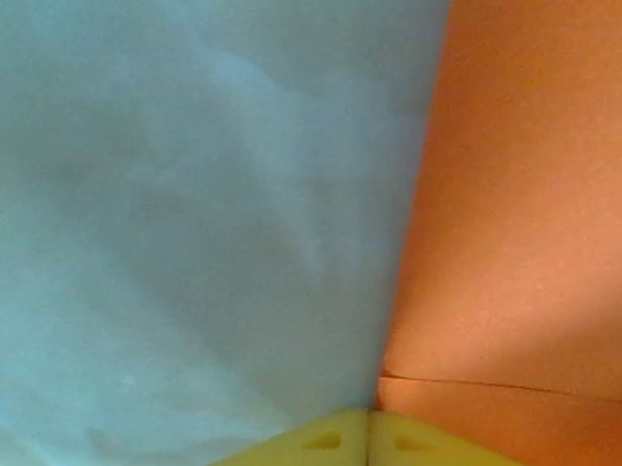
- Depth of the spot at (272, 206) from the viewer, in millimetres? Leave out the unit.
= 87
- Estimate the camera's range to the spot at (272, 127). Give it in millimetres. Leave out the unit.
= 84
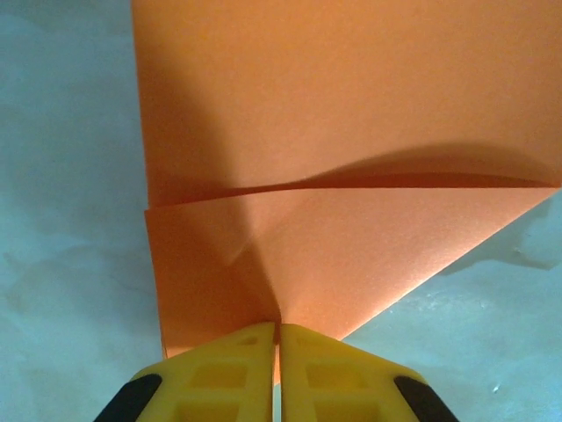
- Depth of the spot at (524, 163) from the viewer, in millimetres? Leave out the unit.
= 82
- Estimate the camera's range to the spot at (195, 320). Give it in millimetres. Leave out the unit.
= 95
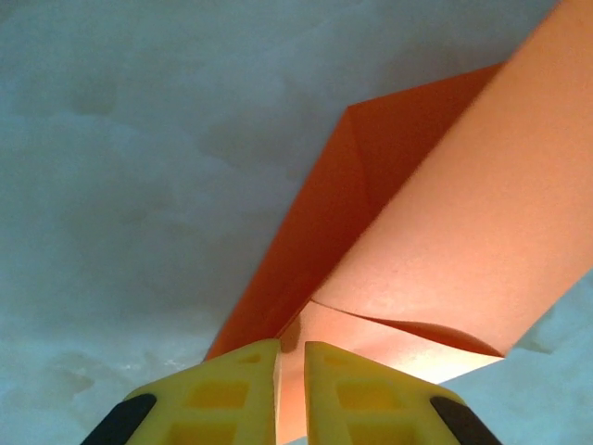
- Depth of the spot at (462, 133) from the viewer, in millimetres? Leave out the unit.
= 73
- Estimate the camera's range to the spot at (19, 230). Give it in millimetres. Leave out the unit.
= 97
